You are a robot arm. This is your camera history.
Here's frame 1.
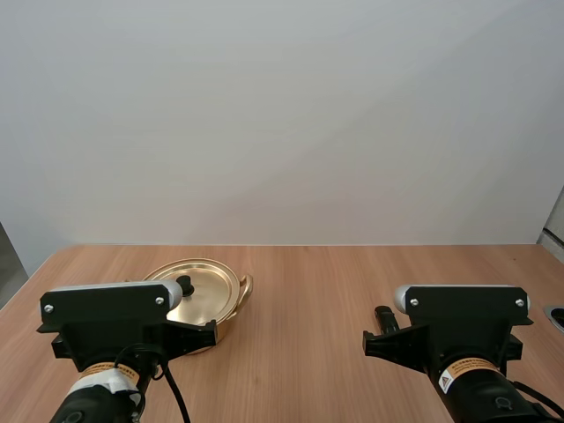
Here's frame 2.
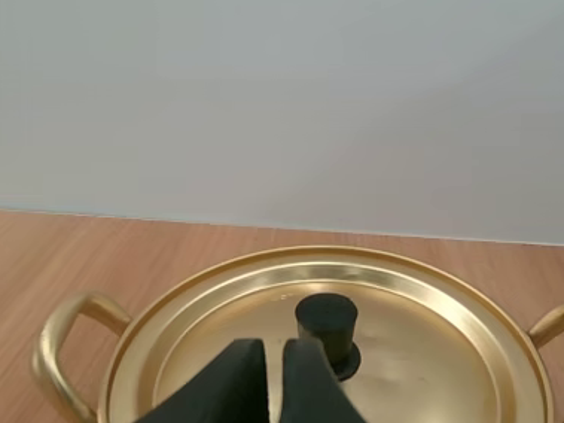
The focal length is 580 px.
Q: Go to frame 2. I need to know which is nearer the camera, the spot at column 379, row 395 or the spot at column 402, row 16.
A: spot at column 379, row 395
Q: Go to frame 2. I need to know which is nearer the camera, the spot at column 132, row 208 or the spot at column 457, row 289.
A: spot at column 457, row 289
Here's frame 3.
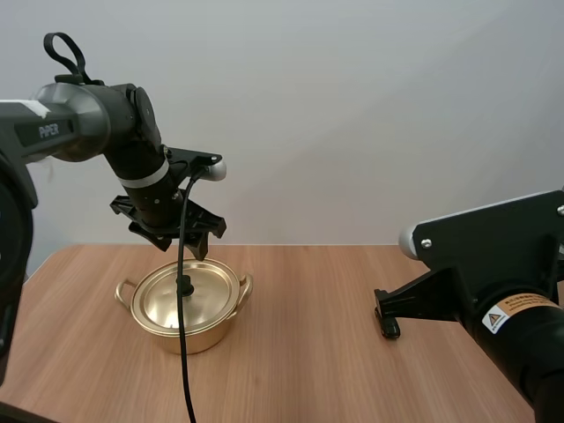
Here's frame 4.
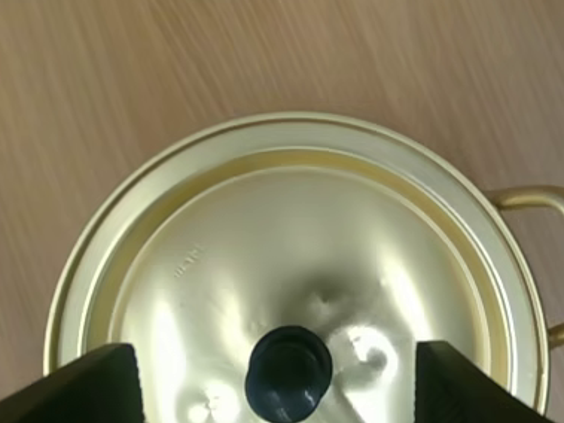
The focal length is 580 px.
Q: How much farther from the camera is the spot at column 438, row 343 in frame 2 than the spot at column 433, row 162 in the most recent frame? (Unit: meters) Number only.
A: 0.046
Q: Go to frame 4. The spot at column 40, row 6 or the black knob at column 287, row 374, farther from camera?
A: spot at column 40, row 6
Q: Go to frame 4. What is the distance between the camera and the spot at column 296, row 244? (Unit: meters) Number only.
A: 0.202
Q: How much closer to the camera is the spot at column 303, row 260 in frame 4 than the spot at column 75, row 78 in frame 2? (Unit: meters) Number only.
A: 0.217
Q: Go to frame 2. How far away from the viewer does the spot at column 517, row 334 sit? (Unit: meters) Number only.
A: 0.232
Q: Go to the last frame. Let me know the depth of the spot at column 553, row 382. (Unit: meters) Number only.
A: 0.251
